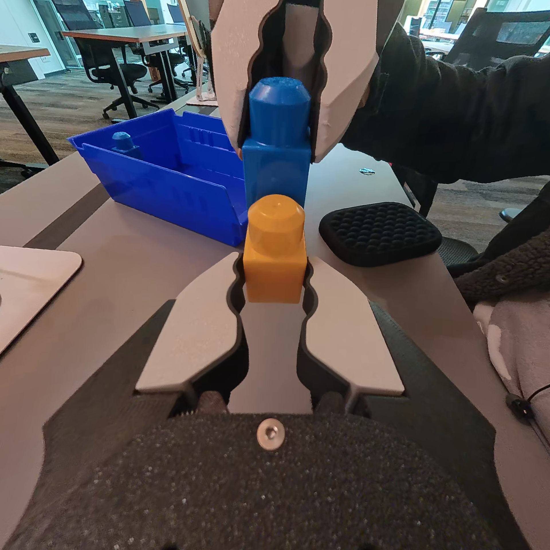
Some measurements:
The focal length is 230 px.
Prompt: Under 30 centimetres from the camera, pixel column 141, row 209?
Response: No

Prompt: How much more remote from the camera is pixel column 517, row 439 than pixel column 520, row 511? No need to be exact. Write numbers in words.
Response: Three centimetres

Prompt: Could you work out the distance between pixel column 306, row 124 and pixel column 66, row 250? No need to be exact. Write numbers in words.
Response: Thirty-nine centimetres

Prompt: What's the range from the camera to pixel column 520, row 513? No need to be exact. Write numbers in words.
Response: Seventeen centimetres

Prompt: Estimate how far from the lens pixel column 66, row 250 is. No need to be exact. Write numbers in words.
Response: Thirty-three centimetres

Prompt: Pixel column 68, row 181 — depth? No need to be exact. Write numbers in words.
Response: Forty-six centimetres

Prompt: Please tell me the depth of pixel column 306, row 124 as seen from the camera. No need to be exact. Write numbers in words.
Response: Ten centimetres

